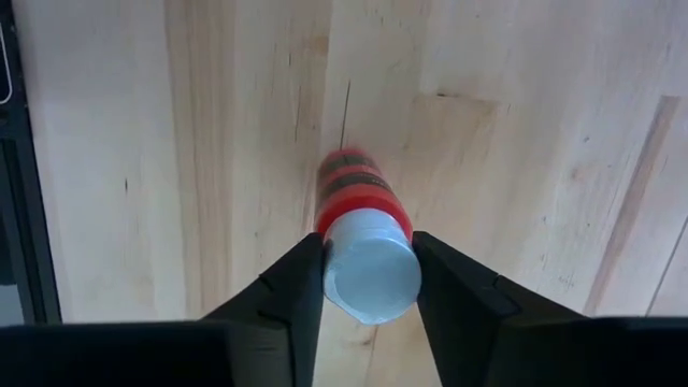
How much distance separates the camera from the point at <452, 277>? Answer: It's about 7.7 cm away.
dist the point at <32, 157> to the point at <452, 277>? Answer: roughly 20.2 cm
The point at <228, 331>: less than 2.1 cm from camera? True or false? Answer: false
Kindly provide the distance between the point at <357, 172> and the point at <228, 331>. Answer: I get 10.5 cm.
